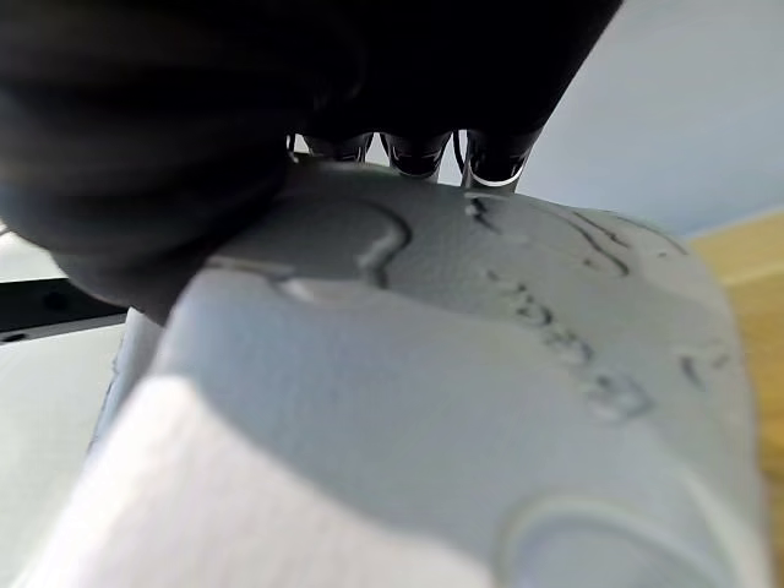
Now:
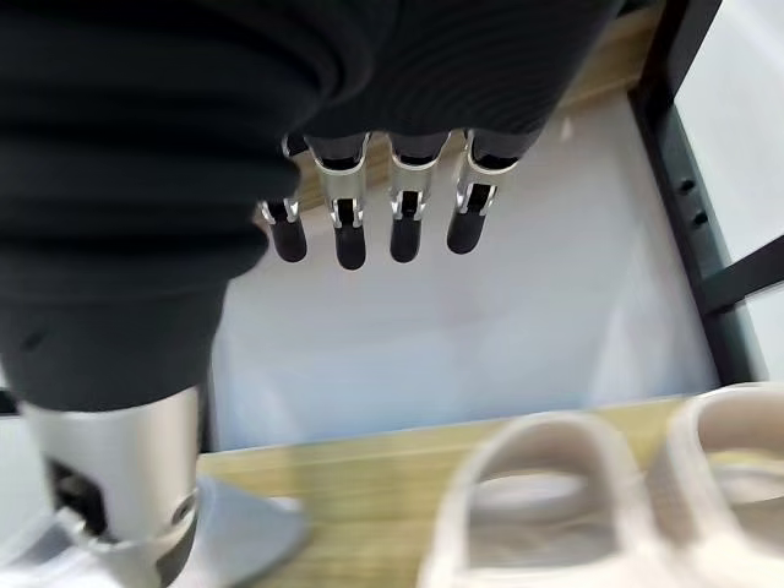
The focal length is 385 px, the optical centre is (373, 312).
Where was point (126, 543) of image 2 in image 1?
moved
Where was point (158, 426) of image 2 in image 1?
moved
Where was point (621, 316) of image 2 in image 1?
out of view
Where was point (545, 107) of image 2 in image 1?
on the gripper
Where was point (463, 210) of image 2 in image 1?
moved
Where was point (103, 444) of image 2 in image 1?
moved
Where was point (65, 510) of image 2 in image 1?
moved
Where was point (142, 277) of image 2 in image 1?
on the gripper
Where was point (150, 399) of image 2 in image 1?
on the gripper
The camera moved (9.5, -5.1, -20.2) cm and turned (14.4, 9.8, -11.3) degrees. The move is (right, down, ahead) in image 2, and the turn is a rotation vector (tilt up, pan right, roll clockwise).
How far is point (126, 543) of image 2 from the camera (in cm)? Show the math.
Same point in image 1: it moved, so can't triangulate
Depth: about 7.9 cm
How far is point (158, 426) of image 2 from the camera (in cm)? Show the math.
Same point in image 1: it moved, so can't triangulate
Depth: about 7.2 cm
